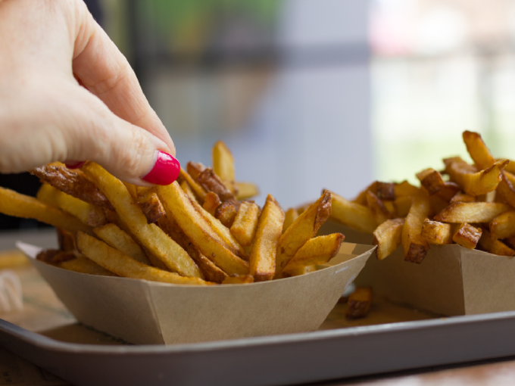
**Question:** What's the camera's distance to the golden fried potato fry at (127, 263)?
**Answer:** approx. 13.5 inches

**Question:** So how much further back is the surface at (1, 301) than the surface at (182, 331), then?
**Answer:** approx. 4.6 inches

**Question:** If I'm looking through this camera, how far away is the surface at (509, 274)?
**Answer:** approx. 14.9 inches

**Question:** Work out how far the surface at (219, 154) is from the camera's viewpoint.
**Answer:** approx. 17.2 inches

